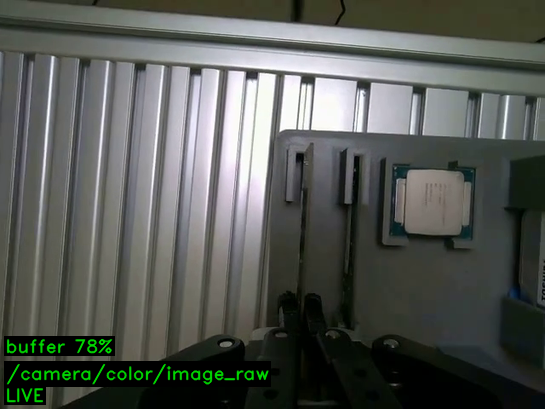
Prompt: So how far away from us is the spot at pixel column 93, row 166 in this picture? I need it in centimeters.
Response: 24.3 centimetres

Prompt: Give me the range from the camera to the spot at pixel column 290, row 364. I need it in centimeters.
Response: 9.0 centimetres

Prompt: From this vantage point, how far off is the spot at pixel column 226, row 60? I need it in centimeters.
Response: 24.3 centimetres

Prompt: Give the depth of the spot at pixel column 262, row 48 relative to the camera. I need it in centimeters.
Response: 24.6 centimetres

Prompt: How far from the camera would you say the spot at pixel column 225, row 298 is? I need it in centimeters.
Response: 24.1 centimetres

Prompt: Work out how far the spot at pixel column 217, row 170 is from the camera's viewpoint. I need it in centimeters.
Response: 24.3 centimetres

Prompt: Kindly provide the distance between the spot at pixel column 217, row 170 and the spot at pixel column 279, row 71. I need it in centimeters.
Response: 8.5 centimetres

